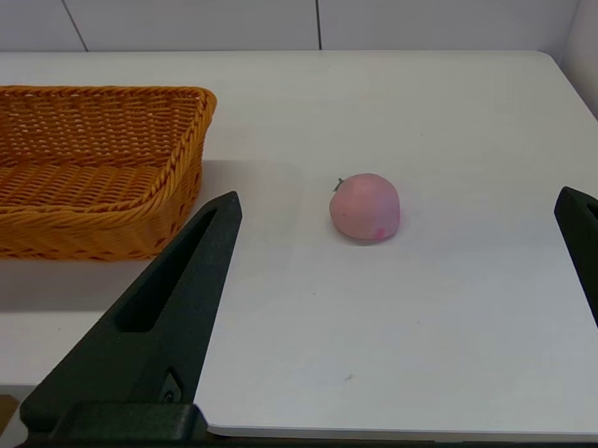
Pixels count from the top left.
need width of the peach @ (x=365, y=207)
about 5.9 cm
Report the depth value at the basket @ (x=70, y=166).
about 43.1 cm
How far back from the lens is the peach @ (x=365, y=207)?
about 32.9 cm
